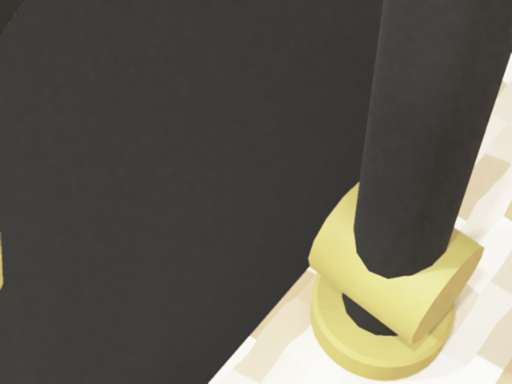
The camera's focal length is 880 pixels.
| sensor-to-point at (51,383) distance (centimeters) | 154.2 |
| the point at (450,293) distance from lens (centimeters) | 64.9 |
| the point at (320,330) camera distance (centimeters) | 71.3 |
